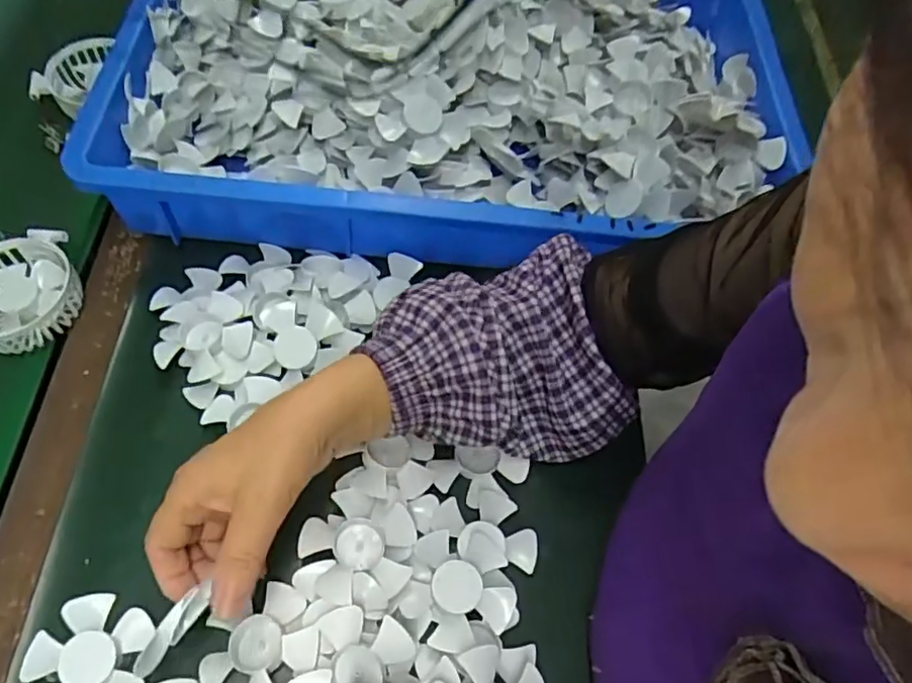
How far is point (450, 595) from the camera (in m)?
0.370
